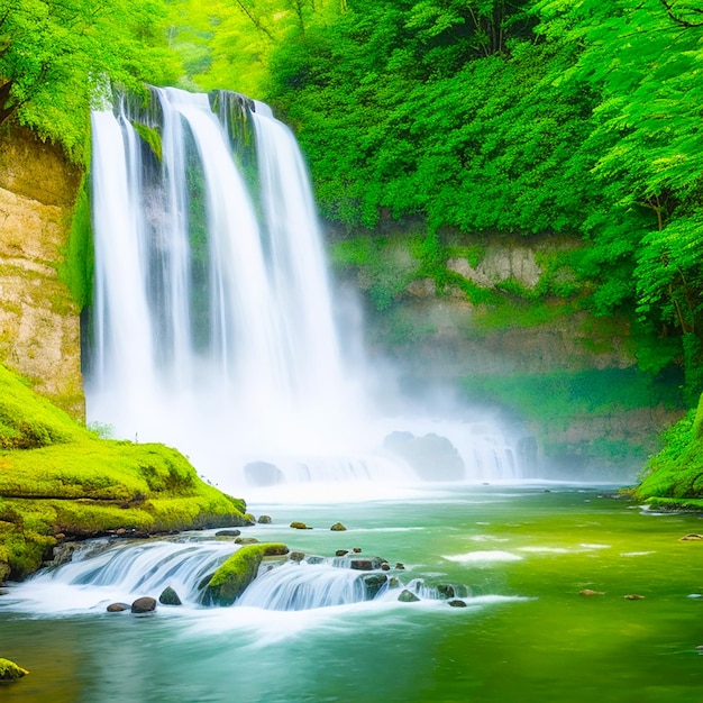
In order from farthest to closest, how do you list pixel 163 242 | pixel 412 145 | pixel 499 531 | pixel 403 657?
pixel 412 145, pixel 163 242, pixel 499 531, pixel 403 657

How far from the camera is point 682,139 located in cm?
980

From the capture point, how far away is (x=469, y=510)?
14.7 metres

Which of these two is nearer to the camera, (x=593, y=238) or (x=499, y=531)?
(x=499, y=531)

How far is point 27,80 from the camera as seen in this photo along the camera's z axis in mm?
14117

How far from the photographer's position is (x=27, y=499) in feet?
30.5

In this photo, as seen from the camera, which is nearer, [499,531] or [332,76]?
[499,531]

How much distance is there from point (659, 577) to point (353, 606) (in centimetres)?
299

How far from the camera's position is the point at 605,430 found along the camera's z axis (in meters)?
25.2

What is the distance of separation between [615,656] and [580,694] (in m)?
0.81

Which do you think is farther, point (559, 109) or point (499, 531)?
point (559, 109)

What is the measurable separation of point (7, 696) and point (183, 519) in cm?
572

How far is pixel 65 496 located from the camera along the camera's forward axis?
9617mm

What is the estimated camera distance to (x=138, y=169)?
22.9 meters

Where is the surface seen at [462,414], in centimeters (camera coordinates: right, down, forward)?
(371, 213, 2766)

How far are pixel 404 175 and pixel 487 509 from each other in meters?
16.0

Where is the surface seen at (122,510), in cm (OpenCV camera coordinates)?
(-277, 192, 999)

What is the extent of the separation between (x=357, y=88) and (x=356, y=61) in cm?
129

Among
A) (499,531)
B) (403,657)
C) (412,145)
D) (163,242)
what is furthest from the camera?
(412,145)

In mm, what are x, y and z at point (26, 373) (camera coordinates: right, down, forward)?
(-6467, 436, 16422)

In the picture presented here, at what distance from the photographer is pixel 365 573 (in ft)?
25.4

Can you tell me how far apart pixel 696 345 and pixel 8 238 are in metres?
18.1

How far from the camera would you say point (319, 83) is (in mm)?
31594
